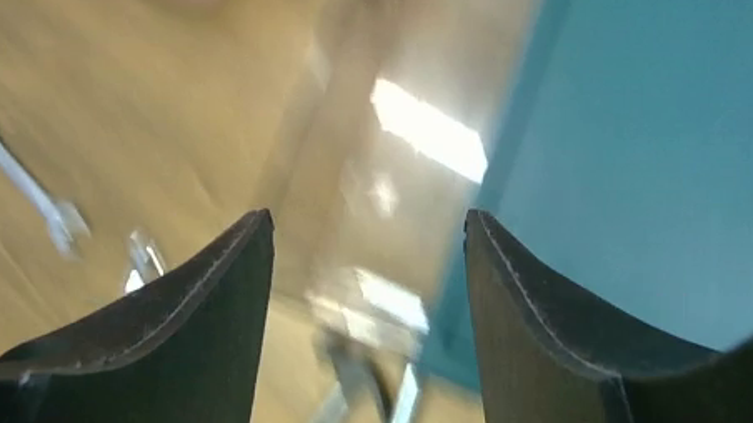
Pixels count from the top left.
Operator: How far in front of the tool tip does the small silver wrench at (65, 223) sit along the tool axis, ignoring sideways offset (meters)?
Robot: About 0.193 meters along the axis.
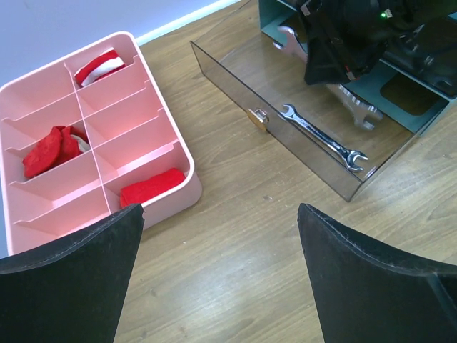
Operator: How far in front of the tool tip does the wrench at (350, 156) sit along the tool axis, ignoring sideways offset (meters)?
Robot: About 0.184 meters along the axis.
